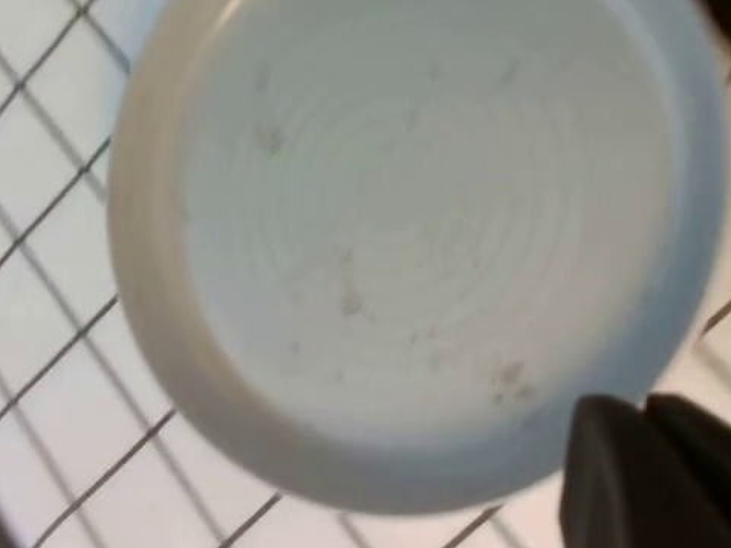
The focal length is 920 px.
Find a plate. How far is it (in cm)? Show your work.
Pixel: (421, 163)
Endpoints: (108, 213), (728, 156)
Apparent size = √((728 − 108)² + (213 − 156)²) = 623 px
Physical size ≈ 21.5 cm
Depth = focal length × physical size / apparent size = 920 × 21.5 / 623 = 31.7 cm
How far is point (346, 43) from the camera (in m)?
0.34
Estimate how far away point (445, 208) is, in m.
0.32
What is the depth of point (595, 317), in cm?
30.0
